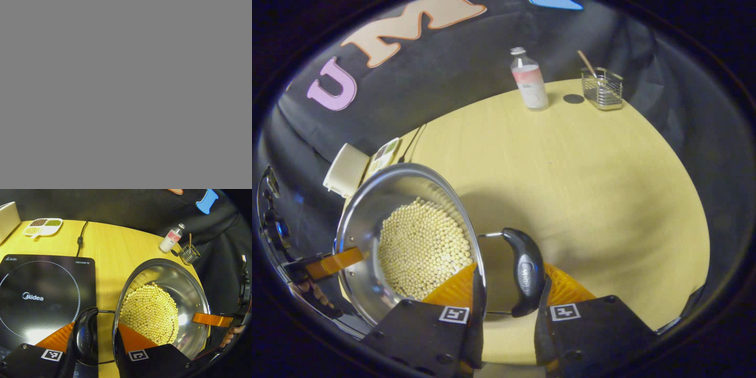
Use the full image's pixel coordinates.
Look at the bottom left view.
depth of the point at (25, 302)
5.6 inches
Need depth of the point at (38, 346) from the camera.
2.3 inches
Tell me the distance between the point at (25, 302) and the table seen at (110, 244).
13.4 inches
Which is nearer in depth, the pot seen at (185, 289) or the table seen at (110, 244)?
the pot
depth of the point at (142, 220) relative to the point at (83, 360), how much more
15.0 inches
